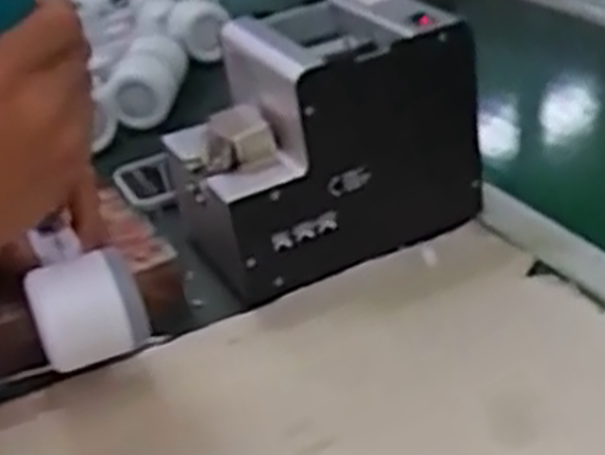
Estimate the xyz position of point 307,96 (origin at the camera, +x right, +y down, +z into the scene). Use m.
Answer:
(0.003, -0.075, 0.582)

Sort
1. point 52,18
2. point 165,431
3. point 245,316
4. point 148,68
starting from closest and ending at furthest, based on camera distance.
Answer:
1. point 52,18
2. point 165,431
3. point 245,316
4. point 148,68

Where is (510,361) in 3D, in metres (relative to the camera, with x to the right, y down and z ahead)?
(0.116, 0.074, 0.548)

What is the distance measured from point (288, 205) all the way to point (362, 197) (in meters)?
0.056

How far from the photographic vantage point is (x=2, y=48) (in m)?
0.459

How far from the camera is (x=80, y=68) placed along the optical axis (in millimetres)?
513

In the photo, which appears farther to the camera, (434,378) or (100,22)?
(100,22)

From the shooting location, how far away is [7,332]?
577 mm

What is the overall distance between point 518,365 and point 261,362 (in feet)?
0.490

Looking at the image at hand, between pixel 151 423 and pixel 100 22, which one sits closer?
pixel 151 423

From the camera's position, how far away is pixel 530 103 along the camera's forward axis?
1.747 m

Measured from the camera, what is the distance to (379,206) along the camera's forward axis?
0.652 meters

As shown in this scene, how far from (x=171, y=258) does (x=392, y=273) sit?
5.62 inches

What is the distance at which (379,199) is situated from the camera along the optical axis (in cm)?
65.0

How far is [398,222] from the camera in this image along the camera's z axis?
66.2 cm

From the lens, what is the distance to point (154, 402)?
22.15 inches

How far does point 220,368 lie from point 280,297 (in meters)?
0.071

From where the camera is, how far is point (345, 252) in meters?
0.649

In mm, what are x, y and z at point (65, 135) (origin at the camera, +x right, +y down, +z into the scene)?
(-114, -44, 496)

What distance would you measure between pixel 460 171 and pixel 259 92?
154 millimetres

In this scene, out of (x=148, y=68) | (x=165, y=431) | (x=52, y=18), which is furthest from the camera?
(x=148, y=68)

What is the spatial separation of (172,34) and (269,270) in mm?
399

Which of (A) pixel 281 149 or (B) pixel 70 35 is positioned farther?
(A) pixel 281 149
